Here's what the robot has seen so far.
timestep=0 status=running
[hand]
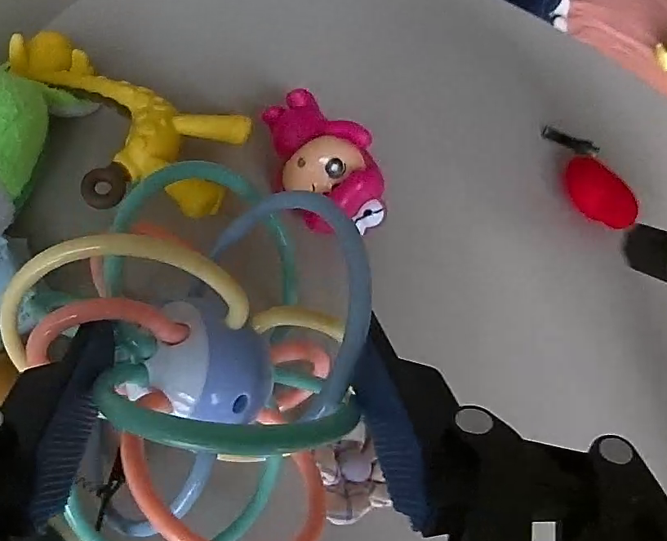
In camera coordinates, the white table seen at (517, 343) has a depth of 21.1cm.
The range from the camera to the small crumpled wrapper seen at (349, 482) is 15.5cm.
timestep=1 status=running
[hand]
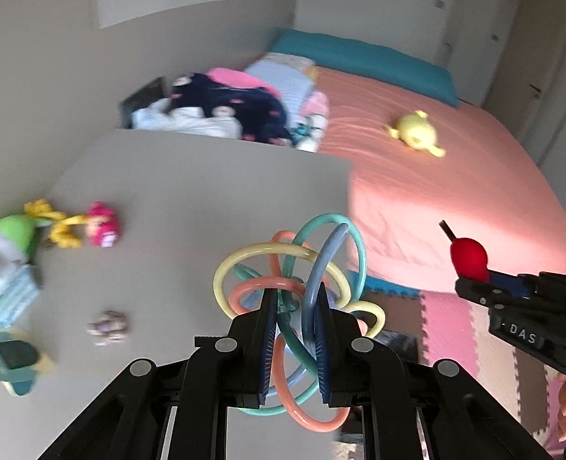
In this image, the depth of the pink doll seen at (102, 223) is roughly 27.5cm.
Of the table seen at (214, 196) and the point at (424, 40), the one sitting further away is the point at (424, 40).
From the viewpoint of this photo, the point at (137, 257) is 29.2cm away.
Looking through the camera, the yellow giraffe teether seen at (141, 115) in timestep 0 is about 18.7cm away.
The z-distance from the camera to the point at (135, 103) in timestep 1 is 52.1cm.
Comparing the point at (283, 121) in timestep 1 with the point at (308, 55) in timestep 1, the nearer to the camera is the point at (283, 121) in timestep 1.
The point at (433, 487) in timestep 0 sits 7.6cm from the camera.
